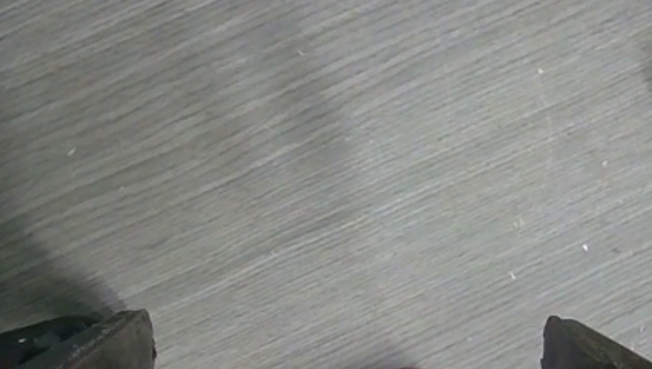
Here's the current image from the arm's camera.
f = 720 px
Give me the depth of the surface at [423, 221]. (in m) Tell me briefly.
In this image, the depth of the surface at [423, 221] is roughly 0.296 metres.
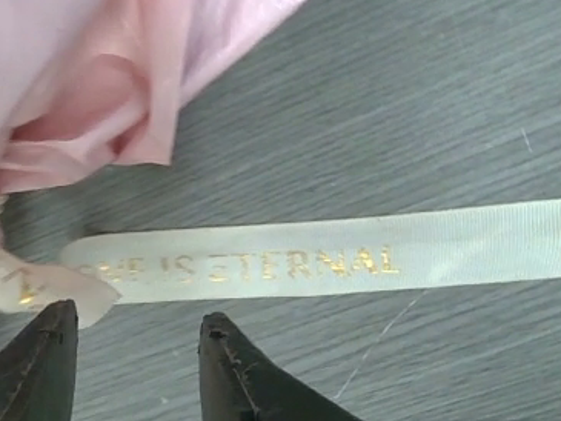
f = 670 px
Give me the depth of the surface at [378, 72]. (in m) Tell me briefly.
In this image, the depth of the surface at [378, 72] is roughly 0.207 metres.
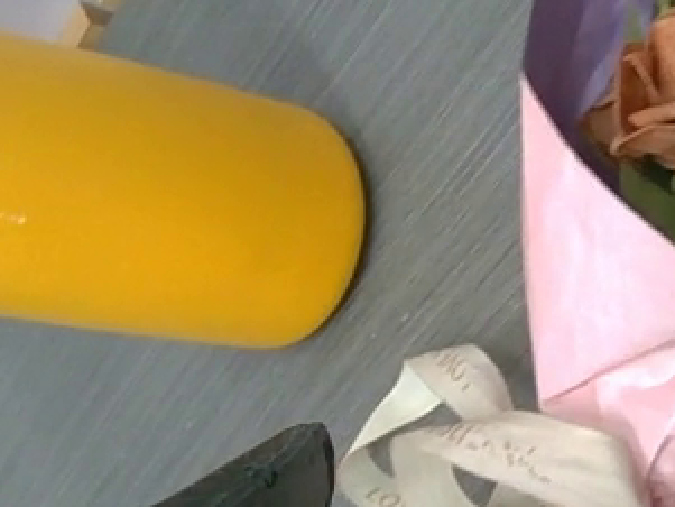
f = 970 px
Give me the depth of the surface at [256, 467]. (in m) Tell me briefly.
In this image, the depth of the surface at [256, 467] is roughly 0.132 metres.
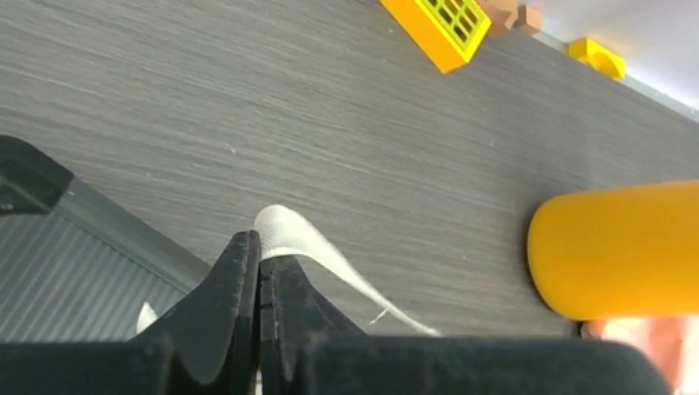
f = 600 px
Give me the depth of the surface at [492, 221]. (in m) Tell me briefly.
In this image, the depth of the surface at [492, 221] is roughly 0.592 metres.
